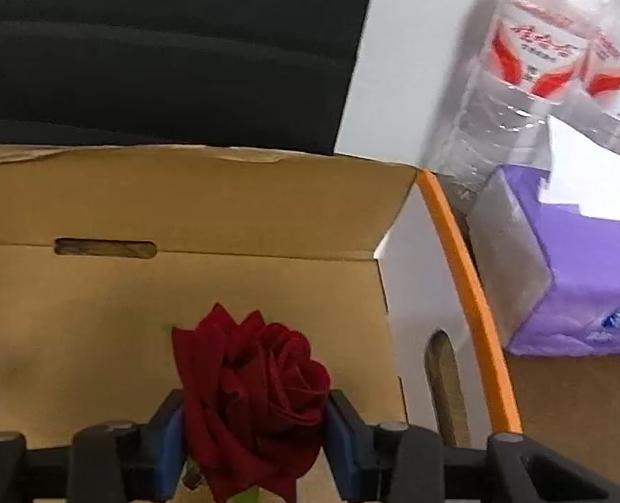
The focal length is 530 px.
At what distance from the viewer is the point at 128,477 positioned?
0.088m

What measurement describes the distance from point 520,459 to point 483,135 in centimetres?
26.5

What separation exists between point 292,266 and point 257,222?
0.034 meters

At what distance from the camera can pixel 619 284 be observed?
0.793 feet

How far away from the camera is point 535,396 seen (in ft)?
0.862

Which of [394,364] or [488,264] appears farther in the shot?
[488,264]

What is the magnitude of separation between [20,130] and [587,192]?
12.34 inches

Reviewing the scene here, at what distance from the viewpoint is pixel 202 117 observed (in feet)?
0.791

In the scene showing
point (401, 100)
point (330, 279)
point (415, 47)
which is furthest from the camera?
point (401, 100)

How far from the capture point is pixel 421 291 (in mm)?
248

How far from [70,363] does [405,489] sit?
200 mm

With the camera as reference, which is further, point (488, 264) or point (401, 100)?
point (401, 100)

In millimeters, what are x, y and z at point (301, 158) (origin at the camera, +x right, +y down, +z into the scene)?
(-3, -44, 247)

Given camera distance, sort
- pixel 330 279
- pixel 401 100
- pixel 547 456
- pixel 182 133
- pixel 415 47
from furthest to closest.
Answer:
pixel 401 100 > pixel 415 47 > pixel 330 279 > pixel 182 133 > pixel 547 456

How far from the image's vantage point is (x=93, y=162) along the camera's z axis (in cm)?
24.0

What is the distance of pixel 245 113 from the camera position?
23.8 cm

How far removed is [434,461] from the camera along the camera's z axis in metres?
0.084

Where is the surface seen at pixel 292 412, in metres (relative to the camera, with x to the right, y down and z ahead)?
(-0.004, 0.040, 0.127)

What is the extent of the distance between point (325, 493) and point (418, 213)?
0.139m

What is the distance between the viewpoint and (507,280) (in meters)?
0.276

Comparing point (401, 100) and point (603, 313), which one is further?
point (401, 100)

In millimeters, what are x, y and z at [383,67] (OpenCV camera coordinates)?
(52, -126, 345)

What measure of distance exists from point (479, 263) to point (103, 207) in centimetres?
21.9
